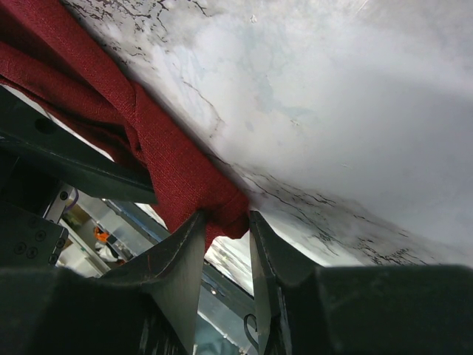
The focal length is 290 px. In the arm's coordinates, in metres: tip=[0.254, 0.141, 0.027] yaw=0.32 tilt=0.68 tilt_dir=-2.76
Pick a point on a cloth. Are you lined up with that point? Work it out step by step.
Cloth: pixel (52, 61)
Where the gripper would land, going straight down: (226, 217)
Offset right in the picture ≈ -0.115 m
Offset up in the picture ≈ 0.048 m
Picture right, in the arm's axes = (cos(yaw), sin(yaw)) = (cos(0.32), sin(0.32)) = (0.949, 0.315)
Picture up, in the arm's axes = (-sin(yaw), cos(yaw)) = (-0.315, 0.949)
Move = offset right × picture right + offset up × picture up = -0.115 × (0.949, 0.315) + 0.048 × (-0.315, 0.949) = (-0.124, 0.009) m
Goal = tip + move = (0.254, 0.141) + (-0.124, 0.009) = (0.130, 0.150) m
Length of the move = √((-0.124)² + 0.009²) = 0.124 m
Lined up (within 0.02 m)? 0.124 ≥ 0.02, so no
